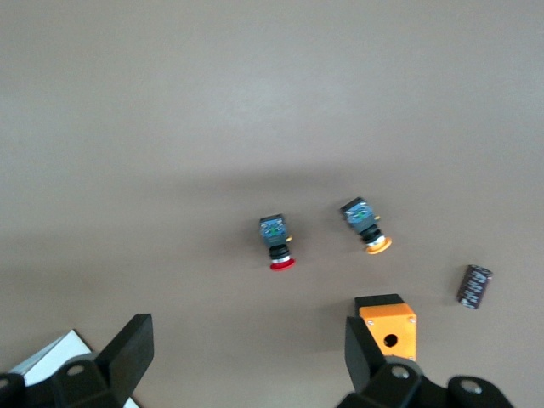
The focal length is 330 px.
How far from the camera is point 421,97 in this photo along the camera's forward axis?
1.494ft

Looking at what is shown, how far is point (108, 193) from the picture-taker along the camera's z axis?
0.48 meters

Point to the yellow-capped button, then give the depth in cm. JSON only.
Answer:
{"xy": [367, 228], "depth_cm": 46.9}

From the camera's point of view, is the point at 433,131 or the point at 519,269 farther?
the point at 519,269

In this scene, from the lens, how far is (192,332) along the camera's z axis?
533 mm

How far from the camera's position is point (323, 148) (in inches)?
18.52

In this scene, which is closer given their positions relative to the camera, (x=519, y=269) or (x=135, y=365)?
(x=135, y=365)

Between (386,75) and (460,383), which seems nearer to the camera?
(460,383)

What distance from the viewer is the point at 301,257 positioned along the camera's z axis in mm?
506

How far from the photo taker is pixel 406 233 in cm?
49.8

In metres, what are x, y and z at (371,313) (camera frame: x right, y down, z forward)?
(0.141, 0.157, 0.478)

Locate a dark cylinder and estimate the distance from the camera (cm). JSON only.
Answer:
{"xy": [477, 286], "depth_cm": 49.1}

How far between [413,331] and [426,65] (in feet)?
1.22

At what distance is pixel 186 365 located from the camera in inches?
21.49

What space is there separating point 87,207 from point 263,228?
0.871 ft

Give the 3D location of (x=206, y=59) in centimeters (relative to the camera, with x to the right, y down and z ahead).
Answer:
(-9.1, -19.8, 44.5)

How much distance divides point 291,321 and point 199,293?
0.15m

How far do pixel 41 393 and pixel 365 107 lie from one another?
45.3cm

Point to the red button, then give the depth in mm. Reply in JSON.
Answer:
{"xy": [275, 246], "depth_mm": 477}

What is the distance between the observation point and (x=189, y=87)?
453 millimetres

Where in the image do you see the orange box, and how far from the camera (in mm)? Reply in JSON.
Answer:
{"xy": [388, 328], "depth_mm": 465}
